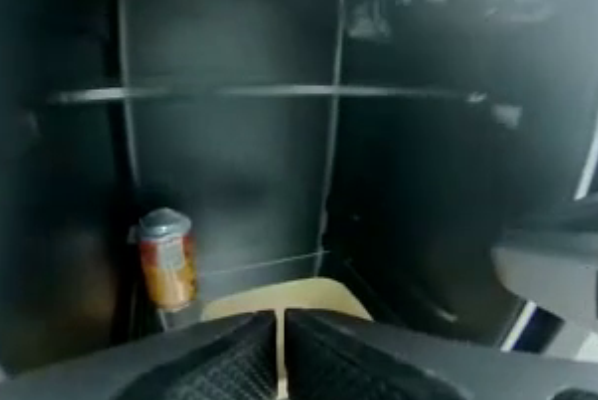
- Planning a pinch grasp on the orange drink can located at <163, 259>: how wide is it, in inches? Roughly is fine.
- My estimate is 2in.
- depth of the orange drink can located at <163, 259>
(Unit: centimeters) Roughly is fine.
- Close to 30cm.
